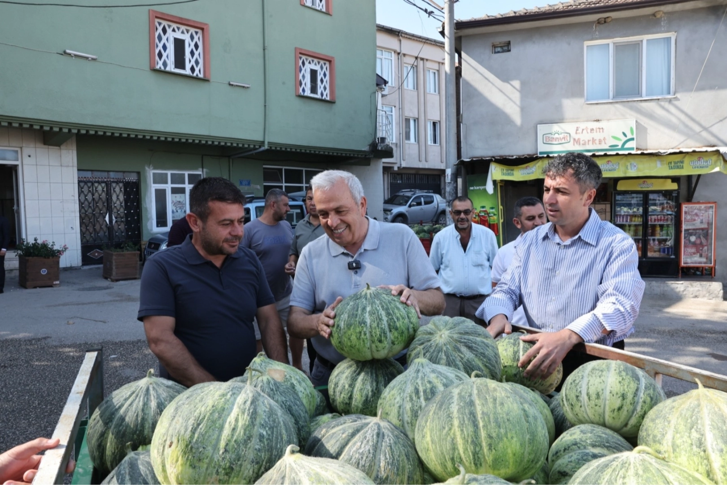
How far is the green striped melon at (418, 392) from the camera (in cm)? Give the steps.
Edges: (449, 366), (396, 425)
True size ≈ 27.5 cm
Size in pixels = √((449 - 396)² + (425 - 366)²) = 79 px
Focal length ≈ 530 px
Distance = focal length × true size / size in pixels = 530 × 27.5 / 79 = 184.5 cm
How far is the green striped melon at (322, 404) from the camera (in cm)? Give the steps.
Edges: (318, 390), (316, 416)
True size ≈ 11.4 cm
Size in pixels = √((318 - 316)² + (416 - 390)²) = 26 px
Distance = focal length × true size / size in pixels = 530 × 11.4 / 26 = 232.4 cm
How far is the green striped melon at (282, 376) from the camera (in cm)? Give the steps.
Edges: (257, 353), (316, 403)
True size ≈ 30.3 cm
Size in pixels = √((316 - 257)² + (403 - 353)²) = 77 px
Distance = focal length × true size / size in pixels = 530 × 30.3 / 77 = 208.6 cm
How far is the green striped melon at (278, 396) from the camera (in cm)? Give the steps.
Edges: (234, 377), (305, 445)
True size ≈ 34.0 cm
Size in pixels = √((305 - 234)² + (445 - 377)²) = 98 px
Distance = focal length × true size / size in pixels = 530 × 34.0 / 98 = 183.9 cm
